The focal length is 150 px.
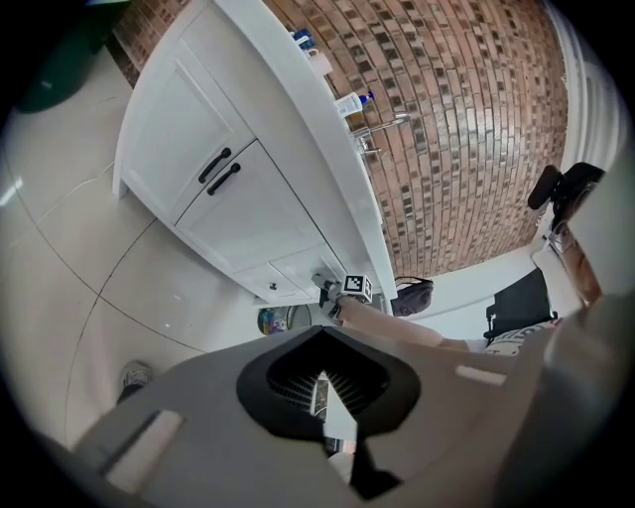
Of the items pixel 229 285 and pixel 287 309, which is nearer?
pixel 229 285

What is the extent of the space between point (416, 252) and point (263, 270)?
50.07 inches

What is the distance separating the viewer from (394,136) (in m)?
0.60

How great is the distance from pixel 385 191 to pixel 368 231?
0.65 m

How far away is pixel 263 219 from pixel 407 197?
2.923ft

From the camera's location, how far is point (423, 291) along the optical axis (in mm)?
973

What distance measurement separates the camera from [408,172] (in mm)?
730

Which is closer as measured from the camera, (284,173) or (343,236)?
(284,173)

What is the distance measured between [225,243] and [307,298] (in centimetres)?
47.3

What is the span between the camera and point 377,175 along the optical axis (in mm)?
775

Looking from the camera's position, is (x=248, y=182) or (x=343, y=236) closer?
(x=248, y=182)

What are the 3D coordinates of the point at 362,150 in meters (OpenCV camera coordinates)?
(0.198, -0.492, 0.613)

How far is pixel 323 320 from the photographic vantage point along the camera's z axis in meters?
1.02

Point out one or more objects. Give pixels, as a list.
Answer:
- white cabinet (169, 129)

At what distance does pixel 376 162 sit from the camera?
0.72 metres

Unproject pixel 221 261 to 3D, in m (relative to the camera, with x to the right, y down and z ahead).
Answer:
(-0.420, 0.035, 0.561)

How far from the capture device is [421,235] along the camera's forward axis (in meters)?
1.07

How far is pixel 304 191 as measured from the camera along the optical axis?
1.112ft
